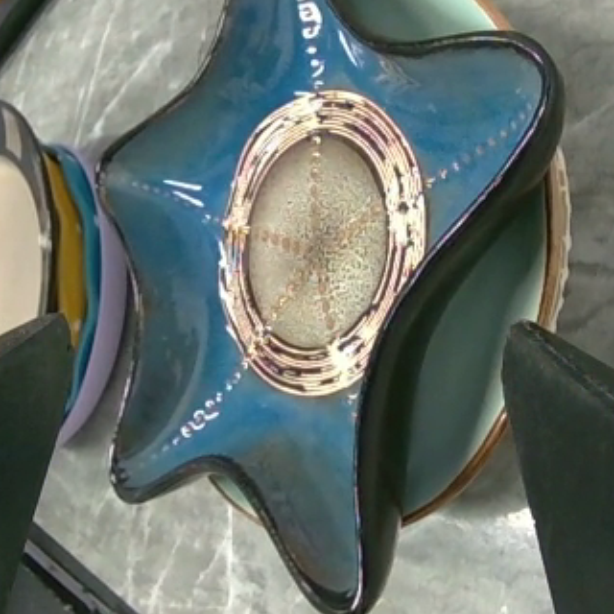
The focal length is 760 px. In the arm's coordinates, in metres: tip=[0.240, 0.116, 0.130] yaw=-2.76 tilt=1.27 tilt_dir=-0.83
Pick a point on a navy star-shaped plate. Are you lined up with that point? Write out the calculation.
Navy star-shaped plate: pixel (334, 169)
Spot straight below the gripper: (596, 364)
Error right in the picture ≈ -0.064 m
Error up in the picture ≈ 0.066 m
Picture right, in the arm's axes = (cos(yaw), sin(yaw)) = (cos(-2.76), sin(-2.76)) = (-0.928, -0.372)
Picture up, in the arm's axes = (-sin(yaw), cos(yaw)) = (0.372, -0.928)
Move = error right × picture right + error up × picture up = -0.064 × (-0.928, -0.372) + 0.066 × (0.372, -0.928) = (0.084, -0.037) m
New position = tip + move = (0.240, 0.116) + (0.084, -0.037) = (0.324, 0.079) m
Distance to move = √(0.084² + (-0.037)²) = 0.092 m
Lined up (within 0.02 m)? 0.092 ≥ 0.02, so no
